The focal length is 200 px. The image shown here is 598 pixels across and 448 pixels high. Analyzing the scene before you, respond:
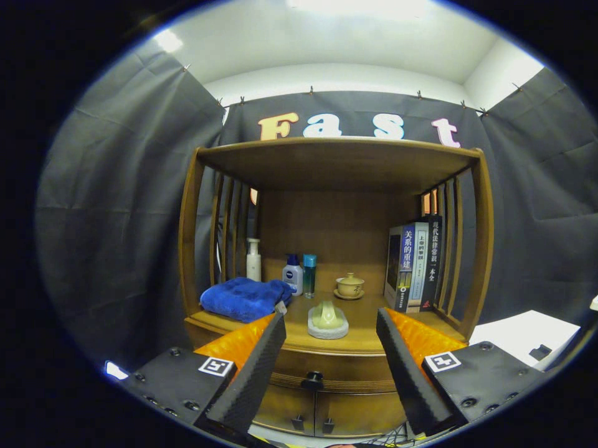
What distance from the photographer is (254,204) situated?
0.670 metres

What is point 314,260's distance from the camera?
0.561 metres

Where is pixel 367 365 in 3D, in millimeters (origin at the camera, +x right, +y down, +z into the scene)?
(100, 272, 236)

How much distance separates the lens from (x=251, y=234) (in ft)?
2.158

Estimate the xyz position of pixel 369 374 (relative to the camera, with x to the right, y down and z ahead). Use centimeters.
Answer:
(10.7, 30.3, 23.4)

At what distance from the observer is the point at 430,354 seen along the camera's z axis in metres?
0.061

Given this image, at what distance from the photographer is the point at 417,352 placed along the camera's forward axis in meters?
0.067

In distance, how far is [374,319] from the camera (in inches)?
14.29

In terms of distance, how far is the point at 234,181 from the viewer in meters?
0.562

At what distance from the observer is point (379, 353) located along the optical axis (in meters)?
0.236
